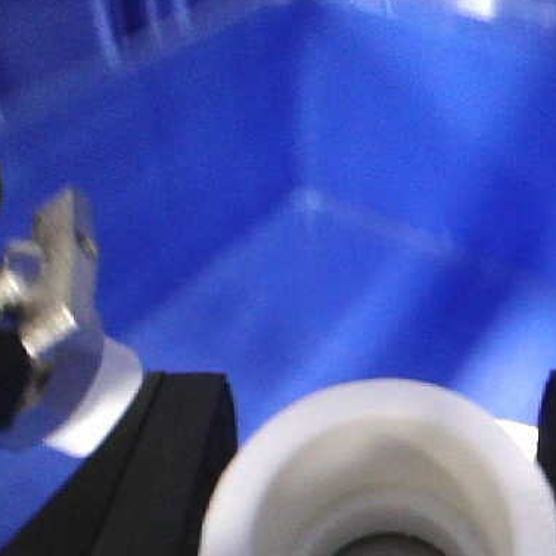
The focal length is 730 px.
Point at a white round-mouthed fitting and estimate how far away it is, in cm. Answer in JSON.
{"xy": [378, 456], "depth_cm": 10.3}
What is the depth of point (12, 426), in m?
0.175
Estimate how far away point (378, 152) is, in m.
0.465
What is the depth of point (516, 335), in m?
0.429
